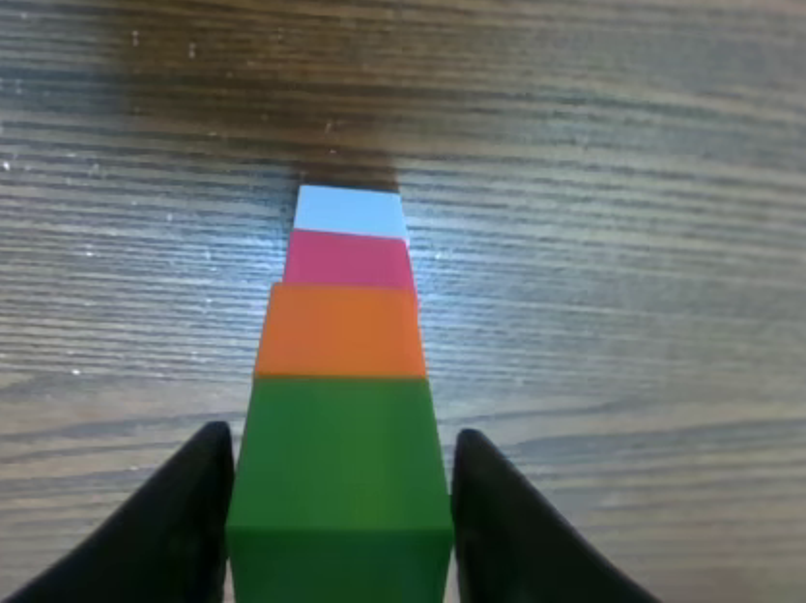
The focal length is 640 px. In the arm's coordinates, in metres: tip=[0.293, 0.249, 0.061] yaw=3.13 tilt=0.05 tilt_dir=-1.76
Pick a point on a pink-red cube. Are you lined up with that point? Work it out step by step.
Pink-red cube: pixel (350, 263)
Where the gripper would land: (339, 456)
Offset right in the picture ≈ 0.002 m
Offset up in the picture ≈ 0.018 m
Picture right, in the arm's axes = (cos(yaw), sin(yaw)) = (cos(3.13), sin(3.13)) = (-1.000, 0.012)
Picture up, in the arm's axes = (-sin(yaw), cos(yaw)) = (-0.012, -1.000)
Move = offset right · picture right + offset up · picture up = 0.002 · (-1.000, 0.012) + 0.018 · (-0.012, -1.000) = (-0.002, -0.018) m
New position = tip + move = (0.293, 0.249) + (-0.002, -0.018) = (0.291, 0.231) m
Length of the move = √((-0.002)² + (-0.018)²) = 0.018 m
Lined up (within 0.02 m)? 0.018 < 0.02, so yes
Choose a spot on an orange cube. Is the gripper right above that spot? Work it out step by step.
Orange cube: pixel (341, 333)
Where the gripper would land: (339, 456)
Offset right in the picture ≈ 0.000 m
Offset up in the picture ≈ 0.017 m
Picture right, in the arm's axes = (cos(yaw), sin(yaw)) = (cos(3.13), sin(3.13)) = (-1.000, 0.012)
Picture up, in the arm's axes = (-sin(yaw), cos(yaw)) = (-0.012, -1.000)
Move = offset right · picture right + offset up · picture up = 0.000 · (-1.000, 0.012) + 0.017 · (-0.012, -1.000) = (0.000, -0.017) m
New position = tip + move = (0.293, 0.249) + (0.000, -0.017) = (0.293, 0.232) m
Length of the move = √(0.000² + (-0.017)²) = 0.017 m
Lined up (within 0.02 m)? 0.017 < 0.02, so yes
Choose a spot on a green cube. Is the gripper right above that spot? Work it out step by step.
Green cube: pixel (341, 449)
Where the gripper would land: (339, 456)
Offset right in the picture ≈ 0.000 m
Offset up in the picture ≈ 0.014 m
Picture right, in the arm's axes = (cos(yaw), sin(yaw)) = (cos(3.13), sin(3.13)) = (-1.000, 0.012)
Picture up, in the arm's axes = (-sin(yaw), cos(yaw)) = (-0.012, -1.000)
Move = offset right · picture right + offset up · picture up = 0.000 · (-1.000, 0.012) + 0.014 · (-0.012, -1.000) = (0.000, -0.014) m
New position = tip + move = (0.293, 0.249) + (0.000, -0.014) = (0.293, 0.235) m
Length of the move = √(0.000² + (-0.014)²) = 0.014 m
Lined up (within 0.02 m)? 0.014 < 0.02, so yes
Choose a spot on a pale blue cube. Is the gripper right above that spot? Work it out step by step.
Pale blue cube: pixel (350, 213)
Where the gripper would land: (339, 456)
Offset right in the picture ≈ 0.002 m
Offset up in the picture ≈ 0.017 m
Picture right, in the arm's axes = (cos(yaw), sin(yaw)) = (cos(3.13), sin(3.13)) = (-1.000, 0.012)
Picture up, in the arm's axes = (-sin(yaw), cos(yaw)) = (-0.012, -1.000)
Move = offset right · picture right + offset up · picture up = 0.002 · (-1.000, 0.012) + 0.017 · (-0.012, -1.000) = (-0.002, -0.017) m
New position = tip + move = (0.293, 0.249) + (-0.002, -0.017) = (0.291, 0.232) m
Length of the move = √((-0.002)² + (-0.017)²) = 0.017 m
Lined up (within 0.02 m)? 0.017 < 0.02, so yes
